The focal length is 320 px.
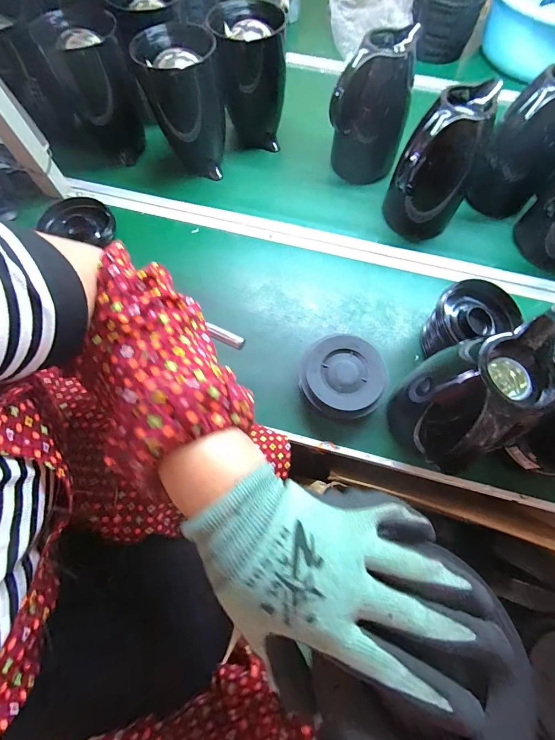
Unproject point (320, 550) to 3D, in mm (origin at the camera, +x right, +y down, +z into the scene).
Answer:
(26, 105, 194)

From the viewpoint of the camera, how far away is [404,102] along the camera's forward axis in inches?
21.25

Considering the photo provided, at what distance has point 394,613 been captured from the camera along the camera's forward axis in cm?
18.0

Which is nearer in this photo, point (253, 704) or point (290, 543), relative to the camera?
point (290, 543)

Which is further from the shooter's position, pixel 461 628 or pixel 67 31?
pixel 67 31

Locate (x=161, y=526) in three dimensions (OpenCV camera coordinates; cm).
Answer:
(-11.8, 16.0, 34.8)

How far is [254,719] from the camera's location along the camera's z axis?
0.28m

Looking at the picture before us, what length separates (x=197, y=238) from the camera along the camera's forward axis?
0.58 metres

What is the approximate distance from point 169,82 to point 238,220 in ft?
0.77

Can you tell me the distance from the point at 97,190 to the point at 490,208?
0.77 meters

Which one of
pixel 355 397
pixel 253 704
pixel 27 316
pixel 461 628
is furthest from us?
pixel 355 397

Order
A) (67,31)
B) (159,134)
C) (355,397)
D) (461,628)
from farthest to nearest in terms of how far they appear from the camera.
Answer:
(159,134)
(67,31)
(355,397)
(461,628)

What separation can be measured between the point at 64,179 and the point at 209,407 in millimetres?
657

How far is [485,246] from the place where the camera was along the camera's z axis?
57.6 centimetres

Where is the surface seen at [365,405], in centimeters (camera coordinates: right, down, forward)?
(11.9, 4.6, 42.6)

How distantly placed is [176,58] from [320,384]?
56.3 centimetres

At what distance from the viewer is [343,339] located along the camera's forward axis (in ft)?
1.51

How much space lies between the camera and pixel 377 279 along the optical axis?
54.9 cm

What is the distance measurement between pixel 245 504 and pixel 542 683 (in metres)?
0.48

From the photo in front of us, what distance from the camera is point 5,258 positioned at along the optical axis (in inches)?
7.76

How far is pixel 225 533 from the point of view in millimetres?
198

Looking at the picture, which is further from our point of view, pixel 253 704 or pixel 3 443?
pixel 253 704

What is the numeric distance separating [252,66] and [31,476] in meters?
0.71
